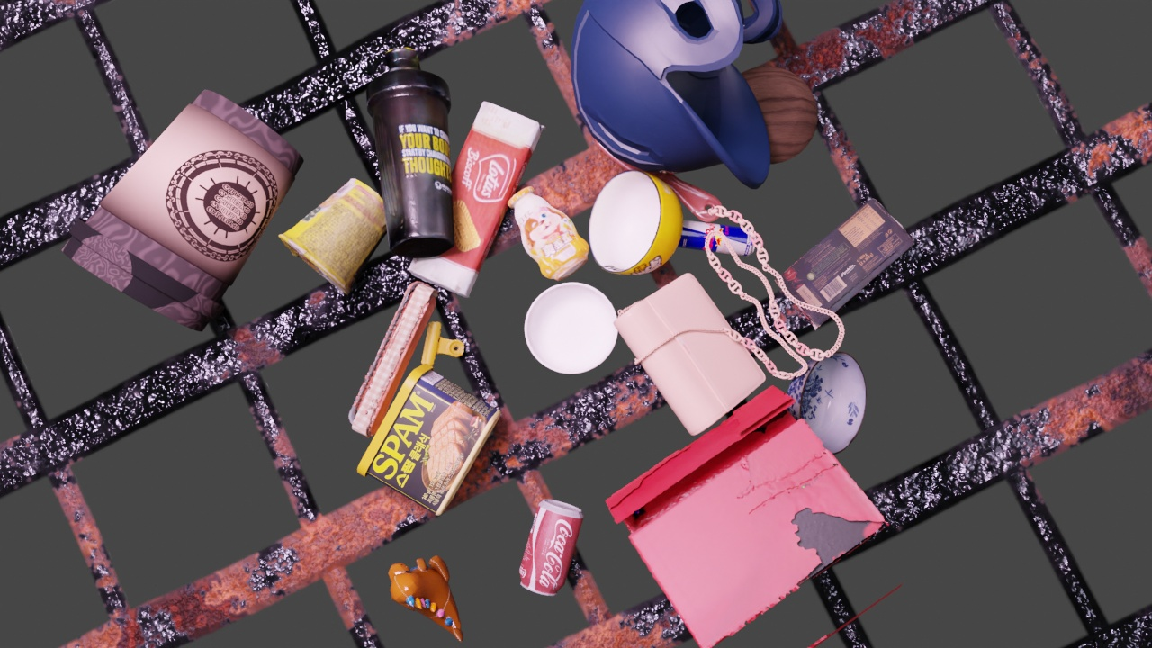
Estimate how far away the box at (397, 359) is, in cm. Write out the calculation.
Edges: (428, 284), (358, 433)
True span parallel to the image plane ≈ 18.8 cm
Span in pixels = √((428 − 358)² + (433 − 284)²) = 165 px
Focal length ≈ 830 px
Depth = focal length × true span / span in pixels = 830 × 18.8 / 165 = 94.6 cm
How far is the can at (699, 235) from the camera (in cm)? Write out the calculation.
Edges: (680, 239), (753, 248)
True span parallel to the image plane ≈ 8.6 cm
Span in pixels = √((753 − 680)² + (248 − 239)²) = 74 px
Depth = focal length × true span / span in pixels = 830 × 8.6 / 74 = 96.5 cm
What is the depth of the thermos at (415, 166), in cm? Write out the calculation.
Edges: (403, 47), (422, 258)
True span parallel to the image plane ≈ 23.7 cm
Span in pixels = √((422 − 403)² + (258 − 47)²) = 212 px
Depth = focal length × true span / span in pixels = 830 × 23.7 / 212 = 92.8 cm
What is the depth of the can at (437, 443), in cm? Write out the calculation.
Edges: (460, 387), (399, 492)
True span parallel to the image plane ≈ 13.7 cm
Span in pixels = √((460 − 399)² + (492 − 387)²) = 121 px
Depth = focal length × true span / span in pixels = 830 × 13.7 / 121 = 94.0 cm
